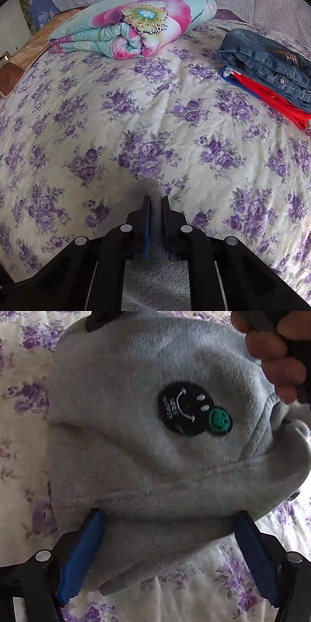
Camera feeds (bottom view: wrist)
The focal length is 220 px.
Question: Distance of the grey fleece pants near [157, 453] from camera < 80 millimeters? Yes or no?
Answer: No

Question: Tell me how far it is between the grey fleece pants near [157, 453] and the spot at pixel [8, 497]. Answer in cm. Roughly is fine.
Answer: That's roughly 10 centimeters.

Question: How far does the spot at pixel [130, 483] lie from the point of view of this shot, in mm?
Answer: Depth: 117 millimeters.

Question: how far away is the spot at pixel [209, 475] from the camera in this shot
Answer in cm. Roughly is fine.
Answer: I'd estimate 13 centimeters.

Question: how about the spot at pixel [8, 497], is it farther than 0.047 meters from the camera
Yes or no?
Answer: Yes

